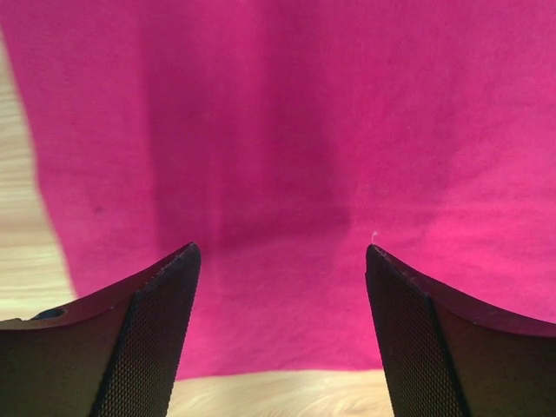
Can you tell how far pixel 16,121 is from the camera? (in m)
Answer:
0.138 m
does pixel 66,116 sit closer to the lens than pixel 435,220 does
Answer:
yes
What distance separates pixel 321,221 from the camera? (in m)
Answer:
0.169 m
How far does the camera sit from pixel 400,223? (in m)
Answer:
0.174 m
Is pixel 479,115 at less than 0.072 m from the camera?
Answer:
no
